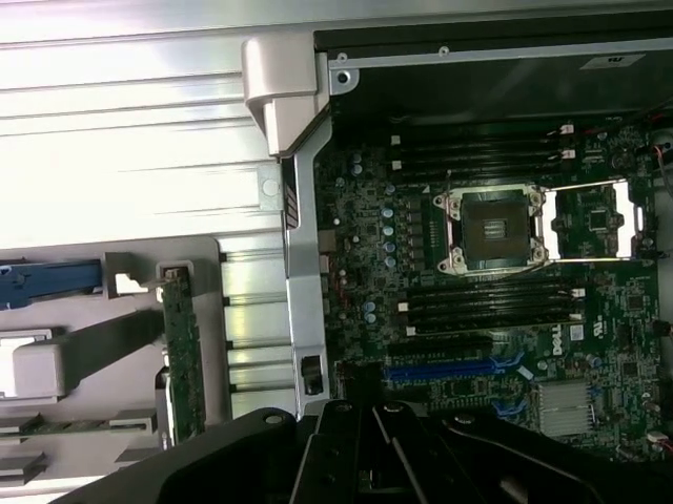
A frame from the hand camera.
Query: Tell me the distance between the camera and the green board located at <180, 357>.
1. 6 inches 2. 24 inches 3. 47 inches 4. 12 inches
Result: 4
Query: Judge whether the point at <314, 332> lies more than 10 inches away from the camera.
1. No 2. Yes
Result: 1
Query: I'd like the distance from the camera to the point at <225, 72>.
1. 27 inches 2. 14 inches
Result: 2
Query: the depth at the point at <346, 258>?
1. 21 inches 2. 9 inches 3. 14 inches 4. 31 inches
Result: 3
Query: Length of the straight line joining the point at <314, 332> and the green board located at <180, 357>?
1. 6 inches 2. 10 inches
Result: 1
